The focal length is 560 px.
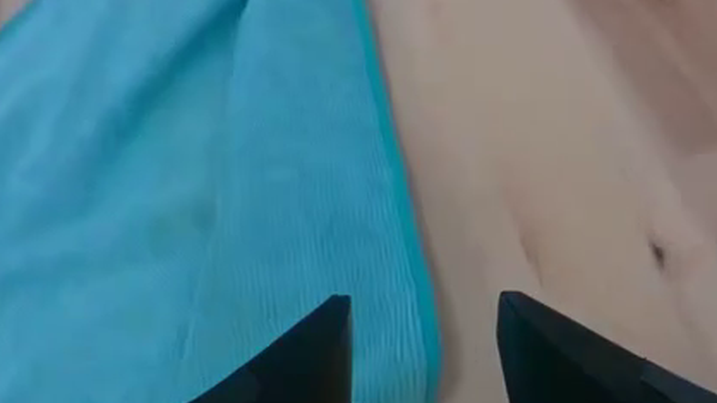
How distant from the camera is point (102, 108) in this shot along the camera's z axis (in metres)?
0.27

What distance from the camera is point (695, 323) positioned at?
142mm

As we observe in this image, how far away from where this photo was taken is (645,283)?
0.495 ft

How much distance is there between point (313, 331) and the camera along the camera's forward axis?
85mm

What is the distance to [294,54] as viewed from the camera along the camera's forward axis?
0.765 ft

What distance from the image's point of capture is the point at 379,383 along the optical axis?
0.16 meters

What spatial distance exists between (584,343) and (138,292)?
18.2 cm

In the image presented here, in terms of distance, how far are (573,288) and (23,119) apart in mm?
287

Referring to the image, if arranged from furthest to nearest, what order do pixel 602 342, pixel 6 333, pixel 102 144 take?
pixel 102 144 → pixel 6 333 → pixel 602 342

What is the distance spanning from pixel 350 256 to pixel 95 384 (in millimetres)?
110

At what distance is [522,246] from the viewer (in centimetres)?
16.9

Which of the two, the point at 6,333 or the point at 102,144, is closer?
the point at 6,333

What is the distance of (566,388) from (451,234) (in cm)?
10.7

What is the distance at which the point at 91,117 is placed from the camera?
270mm

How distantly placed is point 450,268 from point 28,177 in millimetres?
215

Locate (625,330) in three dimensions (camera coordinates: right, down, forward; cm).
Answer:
(7.3, 3.5, 14.8)

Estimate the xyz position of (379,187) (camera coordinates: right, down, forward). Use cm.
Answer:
(0.7, -0.5, 19.3)

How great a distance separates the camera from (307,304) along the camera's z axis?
181 mm

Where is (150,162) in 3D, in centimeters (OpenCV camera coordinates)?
(-9.1, -1.7, 24.6)

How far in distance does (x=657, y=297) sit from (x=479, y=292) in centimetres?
4.9

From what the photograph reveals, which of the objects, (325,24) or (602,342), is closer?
(602,342)

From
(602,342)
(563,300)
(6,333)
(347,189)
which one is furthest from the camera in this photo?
(6,333)
